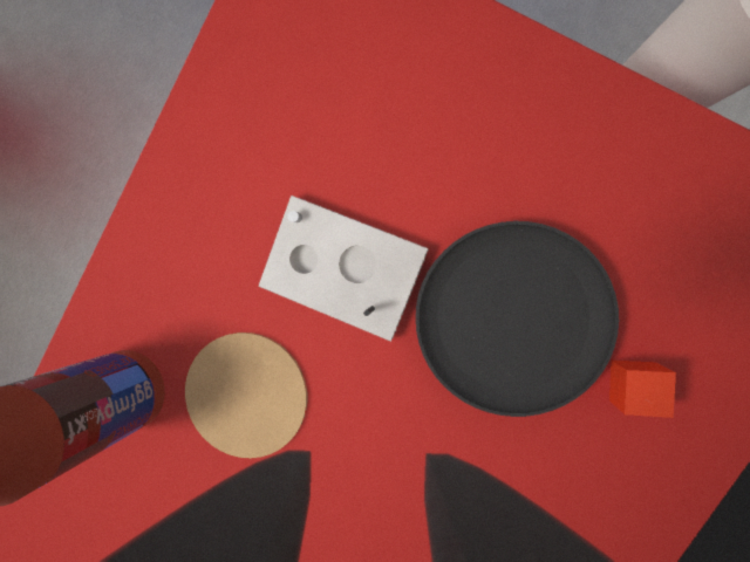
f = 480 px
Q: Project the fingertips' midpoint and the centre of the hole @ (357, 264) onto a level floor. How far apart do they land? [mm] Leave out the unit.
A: 66
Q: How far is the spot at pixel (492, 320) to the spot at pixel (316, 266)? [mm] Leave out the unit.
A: 137
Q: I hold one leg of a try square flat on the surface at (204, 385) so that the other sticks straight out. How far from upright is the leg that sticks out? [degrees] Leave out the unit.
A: 0
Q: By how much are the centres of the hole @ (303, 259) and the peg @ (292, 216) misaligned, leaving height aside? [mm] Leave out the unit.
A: 32
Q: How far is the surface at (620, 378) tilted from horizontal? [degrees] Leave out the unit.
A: 89
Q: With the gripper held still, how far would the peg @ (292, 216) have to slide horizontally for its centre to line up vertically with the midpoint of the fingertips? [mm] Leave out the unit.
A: 123
